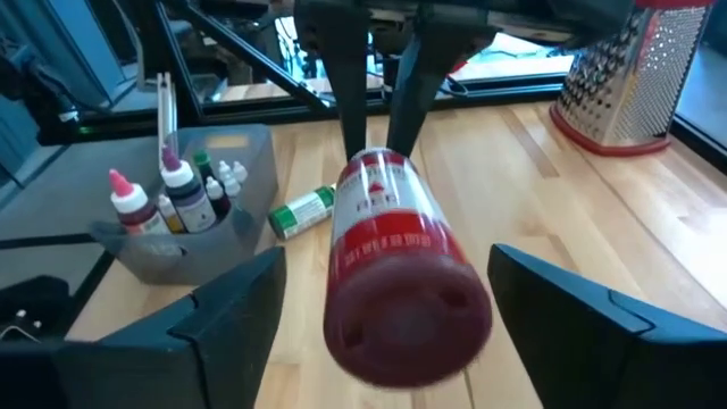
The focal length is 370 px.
Operator: How far is the bottle at 391,273 from the end effector fingertips?
Robot: Roughly 0.038m.
